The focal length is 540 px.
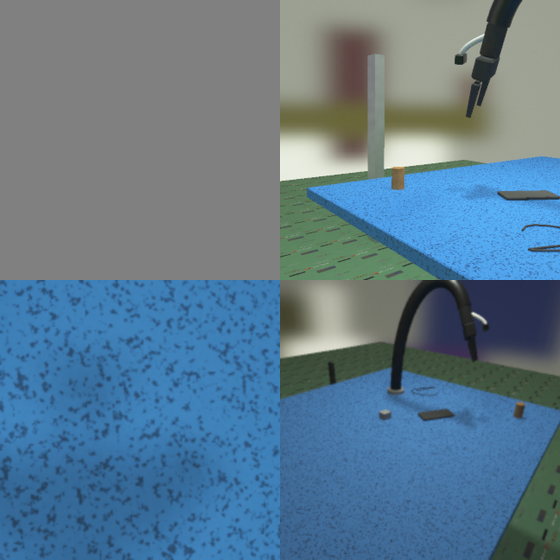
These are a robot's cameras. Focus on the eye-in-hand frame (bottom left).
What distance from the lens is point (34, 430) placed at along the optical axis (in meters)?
0.352

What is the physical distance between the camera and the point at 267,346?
0.420 metres

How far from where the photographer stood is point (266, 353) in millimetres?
419

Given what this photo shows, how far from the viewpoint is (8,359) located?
347 mm

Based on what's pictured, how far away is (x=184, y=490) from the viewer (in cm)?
39.0

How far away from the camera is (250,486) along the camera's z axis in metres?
0.409
